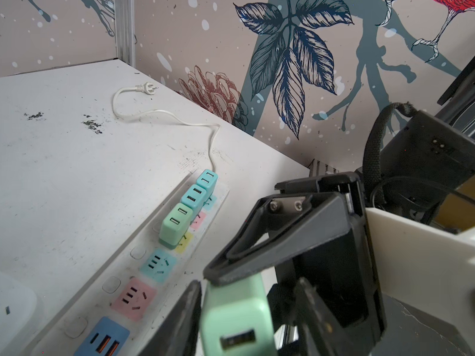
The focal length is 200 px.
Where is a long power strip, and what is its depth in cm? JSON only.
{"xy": [105, 325], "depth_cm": 20.6}
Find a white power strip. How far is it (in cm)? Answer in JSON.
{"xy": [10, 304], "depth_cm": 19.2}
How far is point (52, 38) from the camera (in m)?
0.51
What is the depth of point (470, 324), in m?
0.08
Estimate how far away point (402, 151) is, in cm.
16.1
